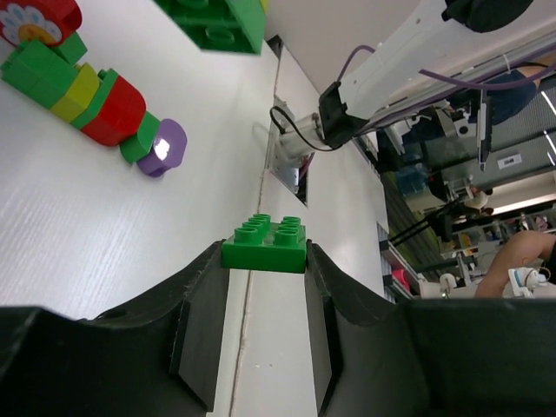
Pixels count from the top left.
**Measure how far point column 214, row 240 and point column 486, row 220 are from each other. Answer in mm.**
Approximately 5304 mm.

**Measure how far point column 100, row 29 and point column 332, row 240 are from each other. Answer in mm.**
Approximately 529 mm.

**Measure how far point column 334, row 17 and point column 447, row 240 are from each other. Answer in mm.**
Approximately 3054 mm.

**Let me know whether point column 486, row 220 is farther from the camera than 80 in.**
yes

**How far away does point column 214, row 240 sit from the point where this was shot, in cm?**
Point column 214, row 240 sits about 42.9 cm away.

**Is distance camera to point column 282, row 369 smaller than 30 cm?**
no

